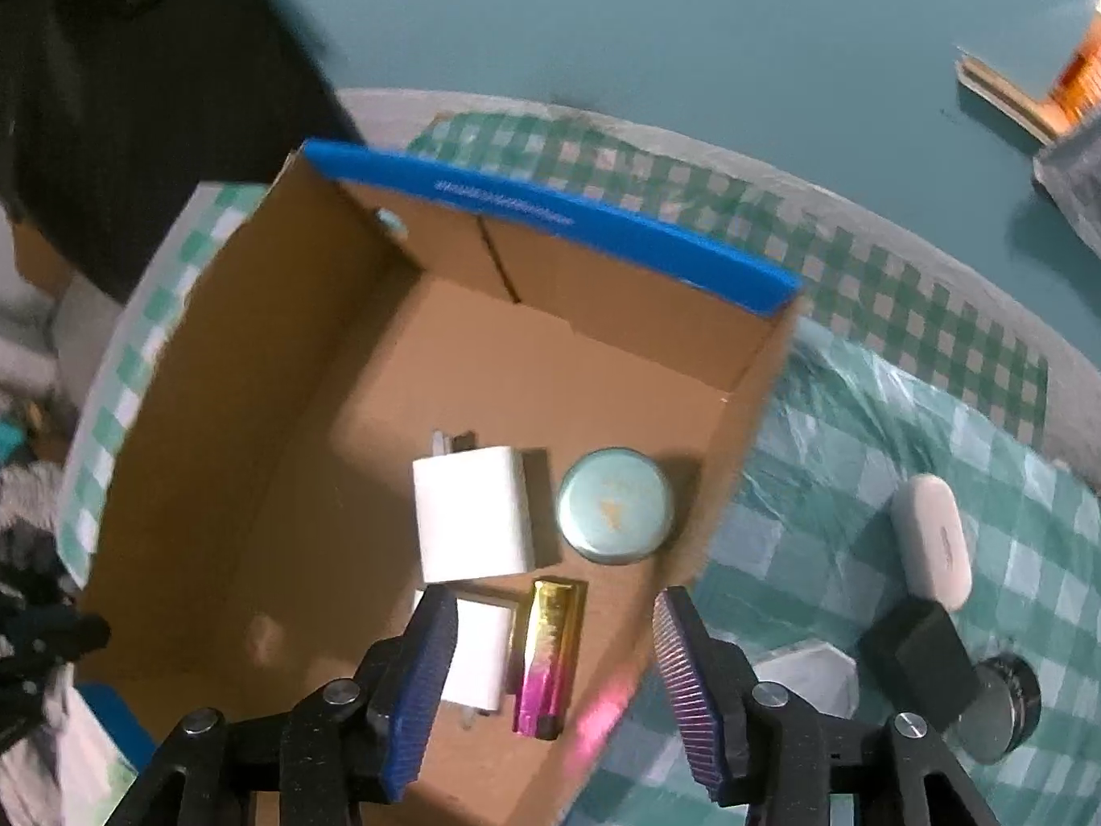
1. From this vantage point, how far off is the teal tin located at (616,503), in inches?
Approx. 7.1 inches
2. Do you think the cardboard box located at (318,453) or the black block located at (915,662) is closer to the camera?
The black block
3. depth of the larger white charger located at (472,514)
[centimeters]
Approx. 22.1 centimeters
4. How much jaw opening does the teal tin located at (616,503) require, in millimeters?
Approx. 43 millimeters
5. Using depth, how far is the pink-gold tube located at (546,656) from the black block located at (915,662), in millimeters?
Approx. 178 millimeters
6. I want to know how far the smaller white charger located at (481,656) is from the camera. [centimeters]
Approx. 21.2 centimeters
